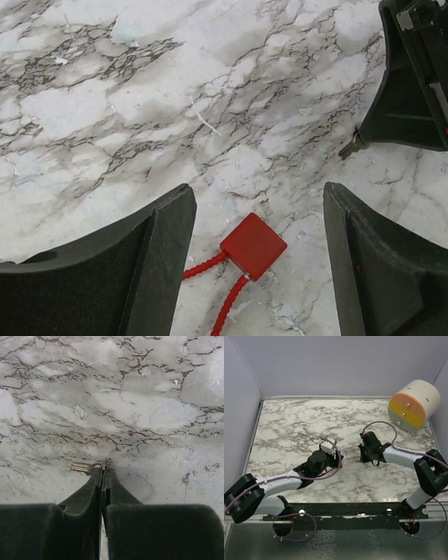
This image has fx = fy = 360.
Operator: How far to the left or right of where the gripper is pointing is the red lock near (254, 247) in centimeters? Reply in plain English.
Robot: Centering the tool tip on the red lock near (254, 247) calls for a sideways translation of 0.6 centimetres to the left.
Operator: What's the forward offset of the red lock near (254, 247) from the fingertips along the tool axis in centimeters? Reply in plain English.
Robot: The approach-axis offset between the TCP and the red lock near (254, 247) is 1.6 centimetres.
